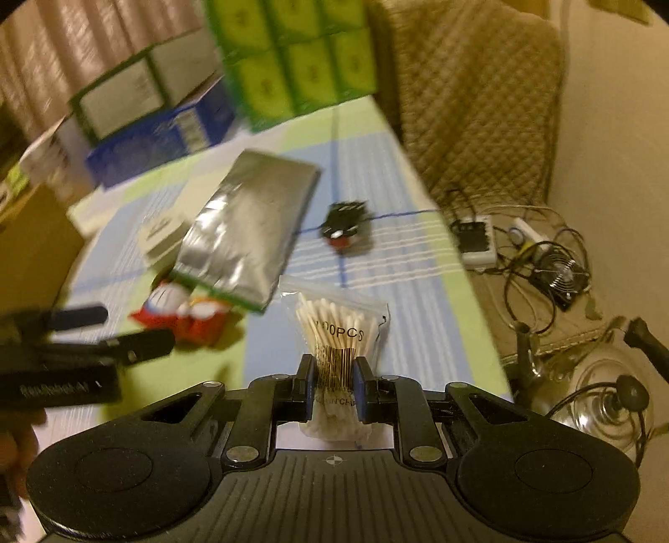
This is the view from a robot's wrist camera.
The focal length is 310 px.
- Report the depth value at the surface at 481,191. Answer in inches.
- 26.3 inches or so.
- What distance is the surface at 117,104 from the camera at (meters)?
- 0.352 meters.
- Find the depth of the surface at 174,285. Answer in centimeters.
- That's 21.1 centimeters.
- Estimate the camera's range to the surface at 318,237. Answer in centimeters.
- The camera is 26.9 centimeters from the surface at 318,237.
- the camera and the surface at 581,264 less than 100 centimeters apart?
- yes
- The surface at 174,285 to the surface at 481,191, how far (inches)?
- Around 27.6 inches.
